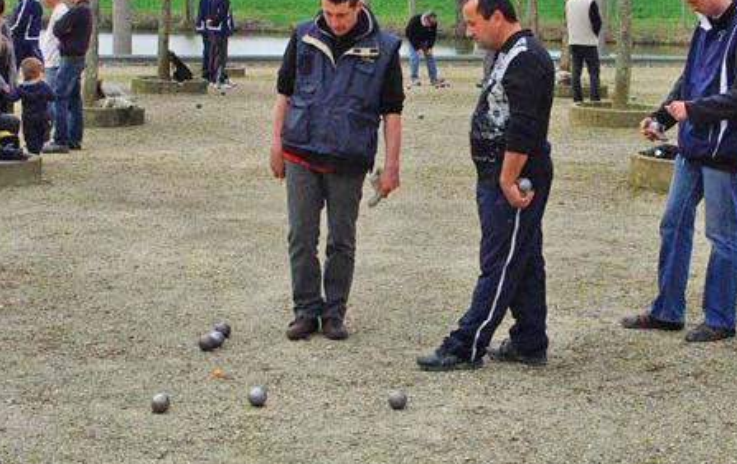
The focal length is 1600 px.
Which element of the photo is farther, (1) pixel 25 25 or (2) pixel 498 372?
(1) pixel 25 25

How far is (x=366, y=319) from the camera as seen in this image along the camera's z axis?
9196mm

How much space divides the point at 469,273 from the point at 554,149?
7.51m

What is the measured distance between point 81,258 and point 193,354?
3.01m

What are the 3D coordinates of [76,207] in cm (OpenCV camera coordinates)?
(-244, -21, 1343)

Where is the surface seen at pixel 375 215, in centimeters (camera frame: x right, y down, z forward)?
(5, -14, 1319)

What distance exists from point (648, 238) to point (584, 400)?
487 centimetres

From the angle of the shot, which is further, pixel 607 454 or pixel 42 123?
pixel 42 123

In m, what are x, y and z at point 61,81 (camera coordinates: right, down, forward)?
(-3.30, -1.61, 17.21)

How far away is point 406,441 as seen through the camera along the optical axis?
22.2ft

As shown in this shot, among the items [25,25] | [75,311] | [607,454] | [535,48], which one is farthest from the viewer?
[25,25]

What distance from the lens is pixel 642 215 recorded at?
43.5 ft

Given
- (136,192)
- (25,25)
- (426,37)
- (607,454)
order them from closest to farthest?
(607,454), (136,192), (25,25), (426,37)

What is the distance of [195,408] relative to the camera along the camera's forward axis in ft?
23.9

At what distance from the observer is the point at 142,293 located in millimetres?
9921

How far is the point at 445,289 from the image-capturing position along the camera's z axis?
10.1 meters

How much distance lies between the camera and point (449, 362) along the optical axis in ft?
26.1

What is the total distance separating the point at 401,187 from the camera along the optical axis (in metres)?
15.0

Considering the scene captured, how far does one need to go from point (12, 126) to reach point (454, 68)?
20116mm

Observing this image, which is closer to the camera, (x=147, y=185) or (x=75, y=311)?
(x=75, y=311)

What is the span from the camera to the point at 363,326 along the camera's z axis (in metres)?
9.02

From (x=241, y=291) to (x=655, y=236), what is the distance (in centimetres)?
370

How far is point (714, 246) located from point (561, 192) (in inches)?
237
